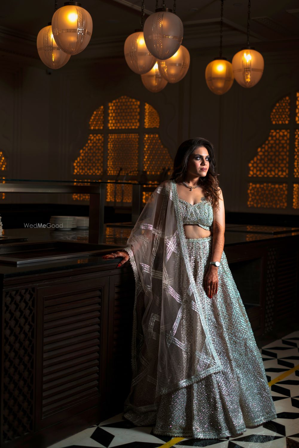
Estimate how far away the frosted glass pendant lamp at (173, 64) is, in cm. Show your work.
Opposite edges: (161, 75), (190, 56)
Physical span: about 28.8 cm
Apparent span = sqrt((190 - 161)^2 + (75 - 56)^2) = 35 px
Focal length: about 530 px
Depth = focal length * physical span / apparent span = 530 * 28.8 / 35 = 436.1 cm
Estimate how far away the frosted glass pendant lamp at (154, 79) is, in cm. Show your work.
Opposite edges: (157, 61), (153, 92)
Physical span: about 29.5 cm
Apparent span = sqrt((157 - 153)^2 + (92 - 61)^2) = 31 px
Depth = focal length * physical span / apparent span = 530 * 29.5 / 31 = 504.4 cm
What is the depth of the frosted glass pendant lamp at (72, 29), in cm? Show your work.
Opposite edges: (71, 3), (71, 55)
Physical span: about 35.6 cm
Apparent span = 55 - 3 = 52 px
Depth = focal length * physical span / apparent span = 530 * 35.6 / 52 = 362.8 cm
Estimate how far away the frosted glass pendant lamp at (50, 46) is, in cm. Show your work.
Opposite edges: (40, 30), (62, 66)
Physical span: about 32.9 cm
Apparent span = sqrt((62 - 40)^2 + (66 - 30)^2) = 42 px
Depth = focal length * physical span / apparent span = 530 * 32.9 / 42 = 415.2 cm
